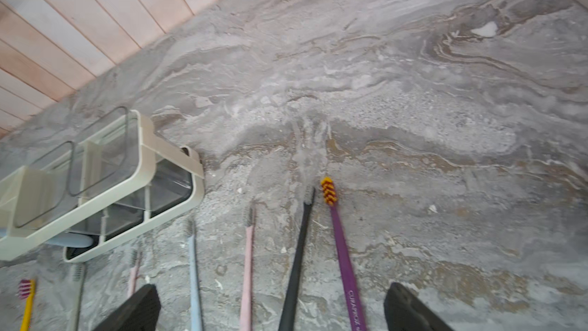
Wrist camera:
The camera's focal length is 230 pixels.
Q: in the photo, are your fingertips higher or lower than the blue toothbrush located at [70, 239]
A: lower
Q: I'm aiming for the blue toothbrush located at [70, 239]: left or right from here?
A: left
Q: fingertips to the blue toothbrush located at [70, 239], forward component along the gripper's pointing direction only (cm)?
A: 16.7 cm
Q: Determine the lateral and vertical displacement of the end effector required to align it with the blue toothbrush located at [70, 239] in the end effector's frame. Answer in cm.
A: left: 26.5 cm / down: 13.0 cm
